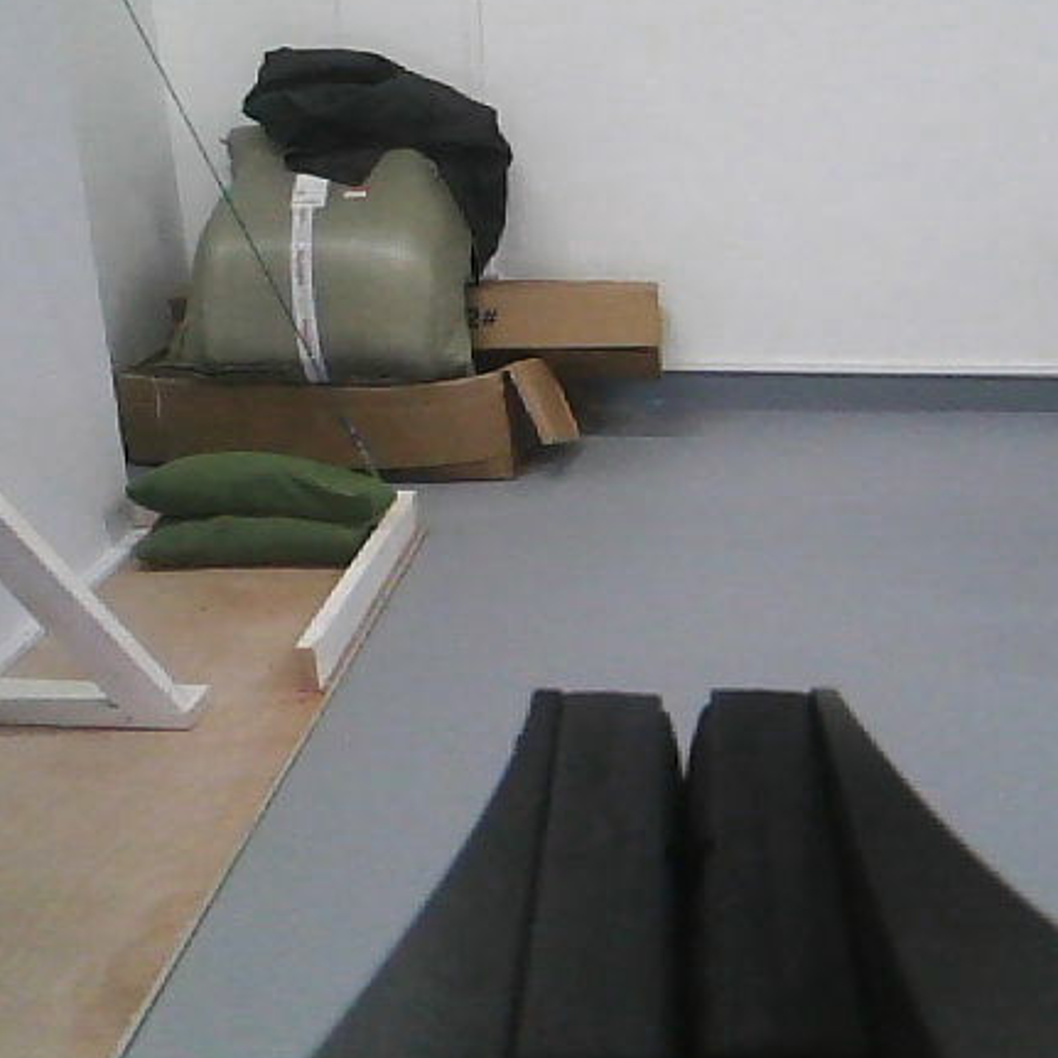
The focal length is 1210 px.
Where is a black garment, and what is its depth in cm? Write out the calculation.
Location: (337, 109)
Endpoints: (263, 65), (505, 205)
Apparent span = √((505 - 263)² + (205 - 65)²) = 280 px
Real span ≈ 61.3 cm
Depth = focal length × real span / apparent span = 1210 × 61.3 / 280 = 264.9 cm
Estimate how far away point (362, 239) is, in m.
2.607
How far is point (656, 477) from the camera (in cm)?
274.5
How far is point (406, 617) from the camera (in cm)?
210.2
